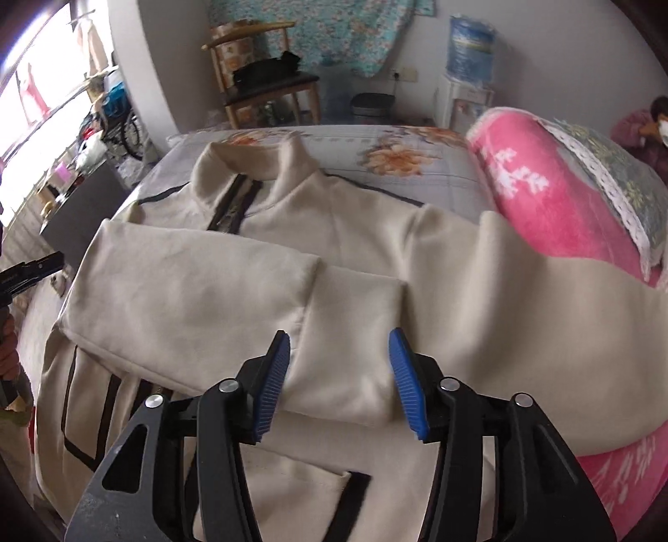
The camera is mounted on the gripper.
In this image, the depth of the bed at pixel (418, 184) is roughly 0.285 meters.
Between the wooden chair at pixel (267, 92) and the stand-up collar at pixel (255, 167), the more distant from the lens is the wooden chair.
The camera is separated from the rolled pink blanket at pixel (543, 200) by 0.228 meters.
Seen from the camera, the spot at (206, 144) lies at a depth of 0.400 meters.
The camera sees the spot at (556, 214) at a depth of 0.214 meters.
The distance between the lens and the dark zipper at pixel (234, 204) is 0.253 meters.
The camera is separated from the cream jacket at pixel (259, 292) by 0.176 meters.
